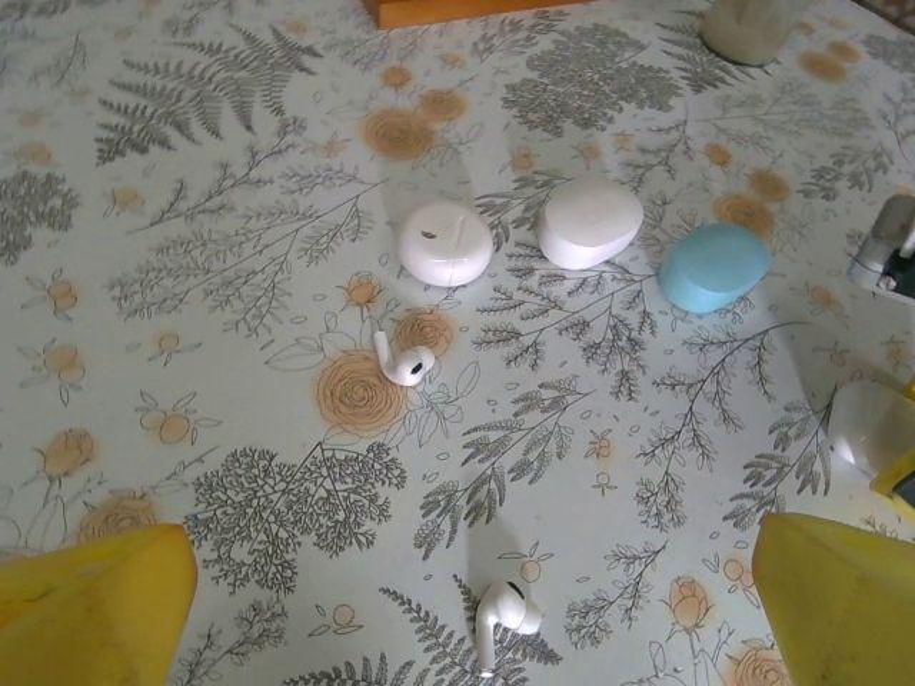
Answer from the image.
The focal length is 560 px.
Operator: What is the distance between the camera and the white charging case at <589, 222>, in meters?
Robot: 0.288 m.
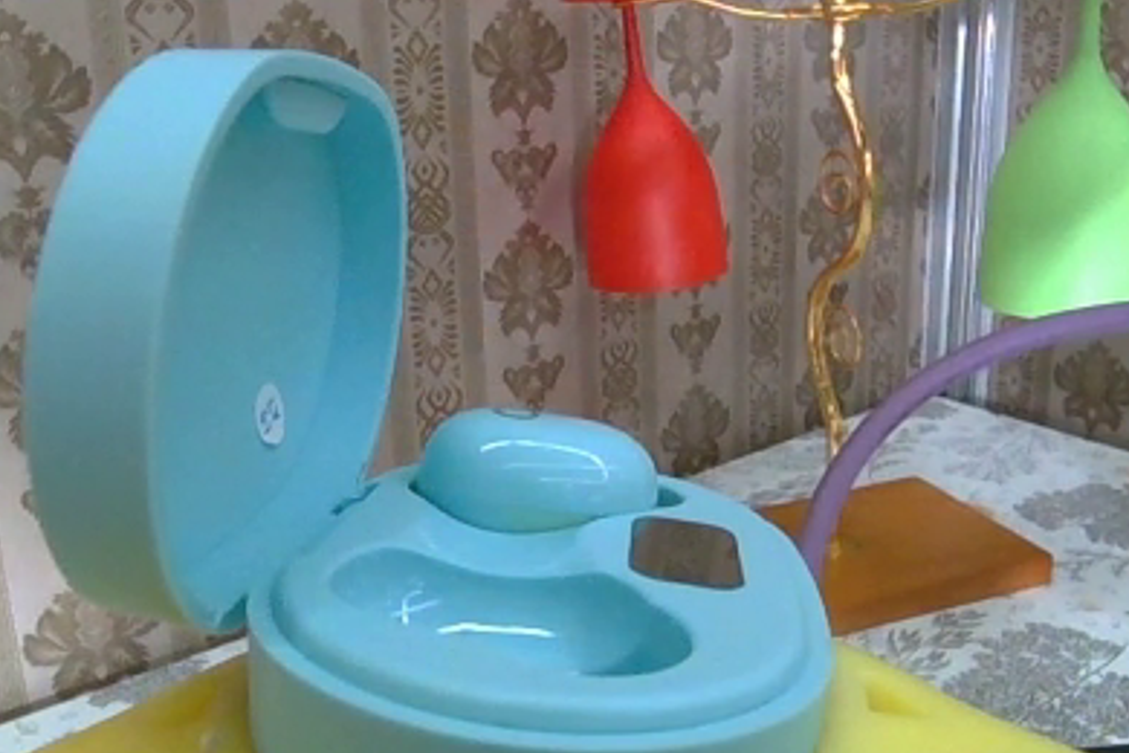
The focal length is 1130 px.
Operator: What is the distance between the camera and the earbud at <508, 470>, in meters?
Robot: 0.092 m.
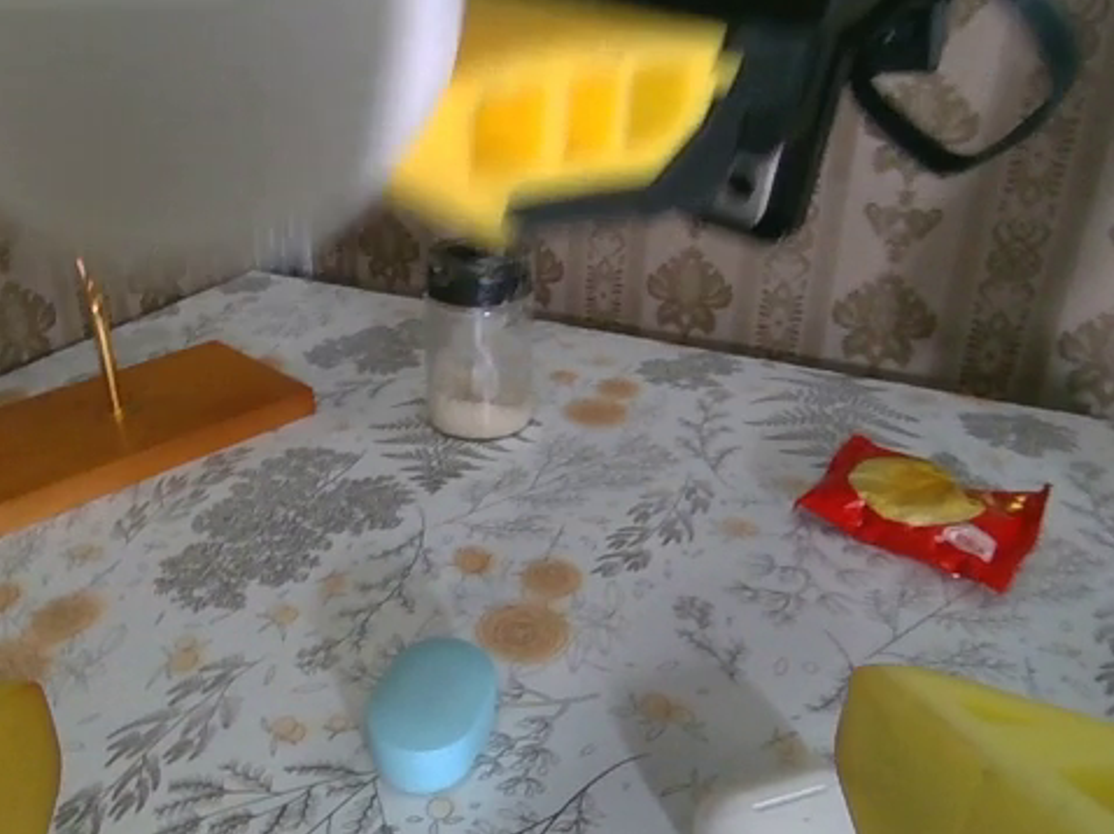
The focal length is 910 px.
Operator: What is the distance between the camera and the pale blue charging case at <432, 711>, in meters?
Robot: 0.313 m.
